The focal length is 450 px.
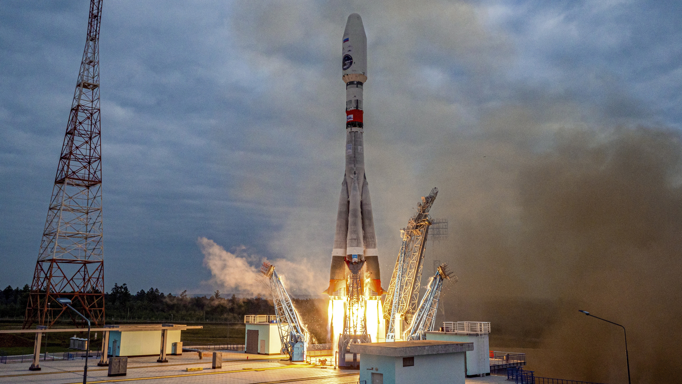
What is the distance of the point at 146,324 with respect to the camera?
221 feet

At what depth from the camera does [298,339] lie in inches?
1569

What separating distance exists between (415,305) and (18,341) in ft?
173

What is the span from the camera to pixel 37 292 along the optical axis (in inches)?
1832

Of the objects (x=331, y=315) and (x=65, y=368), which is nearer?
(x=65, y=368)

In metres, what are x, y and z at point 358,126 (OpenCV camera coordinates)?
(1.82, -6.83, 47.00)

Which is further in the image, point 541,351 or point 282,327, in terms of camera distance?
point 541,351

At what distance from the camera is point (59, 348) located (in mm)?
52656

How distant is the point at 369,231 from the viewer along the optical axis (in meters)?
46.1

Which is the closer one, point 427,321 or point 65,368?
point 65,368

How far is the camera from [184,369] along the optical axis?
1308 inches

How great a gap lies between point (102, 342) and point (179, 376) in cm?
968

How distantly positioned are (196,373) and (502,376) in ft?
75.2

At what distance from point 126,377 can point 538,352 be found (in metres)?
59.5

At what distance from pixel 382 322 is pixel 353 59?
89.0ft

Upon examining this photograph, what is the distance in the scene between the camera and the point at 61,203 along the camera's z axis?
47.9m

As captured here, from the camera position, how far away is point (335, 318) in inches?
1657

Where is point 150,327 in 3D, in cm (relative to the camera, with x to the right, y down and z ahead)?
(-1570, 1121, 3694)

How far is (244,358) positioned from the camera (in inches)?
1633

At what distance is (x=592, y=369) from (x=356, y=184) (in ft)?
112

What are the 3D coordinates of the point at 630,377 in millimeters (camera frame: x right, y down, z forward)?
(25157, 16111, 38906)

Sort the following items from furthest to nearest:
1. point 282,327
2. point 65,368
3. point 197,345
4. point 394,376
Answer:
point 197,345 → point 282,327 → point 65,368 → point 394,376

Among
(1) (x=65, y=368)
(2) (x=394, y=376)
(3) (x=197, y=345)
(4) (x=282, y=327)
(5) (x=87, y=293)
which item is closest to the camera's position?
(2) (x=394, y=376)
